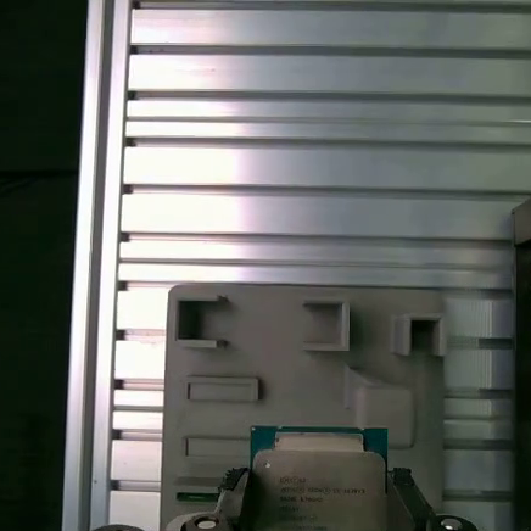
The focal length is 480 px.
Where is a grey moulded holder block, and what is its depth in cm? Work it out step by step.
Position in the image: (414, 331)
Edge pixels: (392, 335), (445, 335)
Size in pixels = 445 − 392 = 53 px
True size ≈ 3.8 cm
Distance from the camera = focal length × true size ÷ size in pixels = 480 × 3.8 ÷ 53 = 34.4 cm
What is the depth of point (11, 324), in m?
1.22
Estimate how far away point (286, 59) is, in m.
0.40
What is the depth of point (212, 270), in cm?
39.1
